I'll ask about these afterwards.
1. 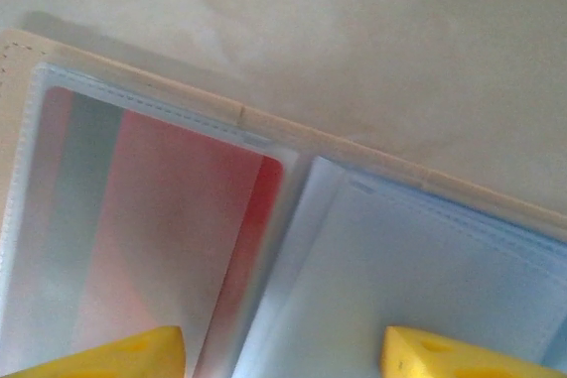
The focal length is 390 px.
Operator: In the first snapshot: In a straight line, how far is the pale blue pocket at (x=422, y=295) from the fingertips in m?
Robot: approx 0.034 m
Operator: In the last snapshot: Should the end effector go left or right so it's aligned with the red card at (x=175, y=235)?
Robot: left
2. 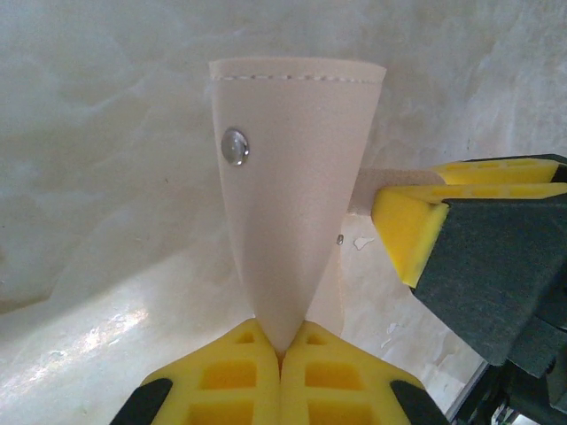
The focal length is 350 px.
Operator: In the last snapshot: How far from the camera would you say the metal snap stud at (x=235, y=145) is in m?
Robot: It's 0.075 m away.
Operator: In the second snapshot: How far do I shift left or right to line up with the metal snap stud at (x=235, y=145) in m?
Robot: Probably 0.010 m left.
